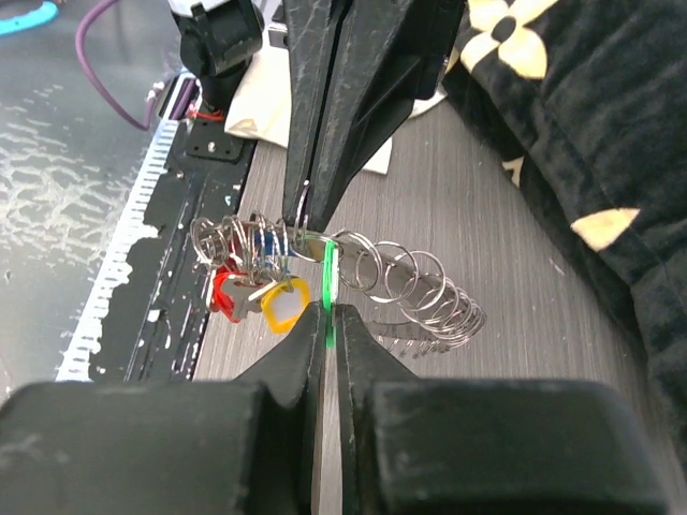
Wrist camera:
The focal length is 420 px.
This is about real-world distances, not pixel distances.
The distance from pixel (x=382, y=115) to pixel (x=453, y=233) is 34 cm.
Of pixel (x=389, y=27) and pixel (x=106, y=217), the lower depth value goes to pixel (x=389, y=27).
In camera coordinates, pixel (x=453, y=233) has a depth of 49 cm.
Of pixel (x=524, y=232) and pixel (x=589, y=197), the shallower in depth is pixel (x=589, y=197).
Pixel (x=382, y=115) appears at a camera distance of 17 cm.
